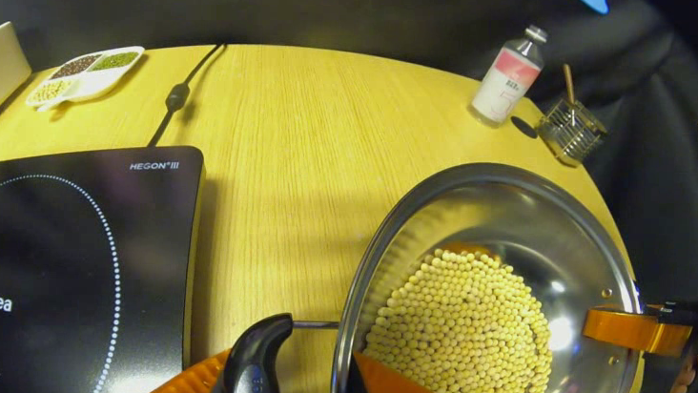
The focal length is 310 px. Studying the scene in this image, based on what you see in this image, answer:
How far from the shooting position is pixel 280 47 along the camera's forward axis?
402 millimetres

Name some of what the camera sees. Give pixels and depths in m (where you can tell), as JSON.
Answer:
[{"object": "black induction cooktop", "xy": [53, 283], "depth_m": 0.098}, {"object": "steel pot", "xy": [492, 322], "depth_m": 0.192}, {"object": "bottle", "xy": [506, 77], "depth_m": 0.325}, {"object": "pot wall", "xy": [350, 340], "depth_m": 0.110}, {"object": "wire holder", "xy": [570, 134]}]

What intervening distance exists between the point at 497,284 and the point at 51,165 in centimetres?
35.1

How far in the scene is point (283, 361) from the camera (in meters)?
0.150

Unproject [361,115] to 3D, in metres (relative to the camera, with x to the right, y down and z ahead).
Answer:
(0.016, -0.099, 0.322)

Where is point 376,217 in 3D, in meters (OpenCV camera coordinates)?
(0.021, 0.019, 0.237)

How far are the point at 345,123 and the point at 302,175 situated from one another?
0.314 ft

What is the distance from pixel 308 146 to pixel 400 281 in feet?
0.507

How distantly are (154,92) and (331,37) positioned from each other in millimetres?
271

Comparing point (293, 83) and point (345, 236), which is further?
point (293, 83)

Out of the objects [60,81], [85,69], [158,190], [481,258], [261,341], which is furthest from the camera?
[85,69]

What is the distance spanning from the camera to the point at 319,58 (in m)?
0.396

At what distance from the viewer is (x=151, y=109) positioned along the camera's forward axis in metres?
0.257

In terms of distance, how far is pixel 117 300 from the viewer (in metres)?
0.108

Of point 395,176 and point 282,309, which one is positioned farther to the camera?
point 395,176

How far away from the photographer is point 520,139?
1.356 ft

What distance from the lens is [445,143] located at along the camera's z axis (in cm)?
33.2

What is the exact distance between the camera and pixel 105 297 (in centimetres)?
10.6
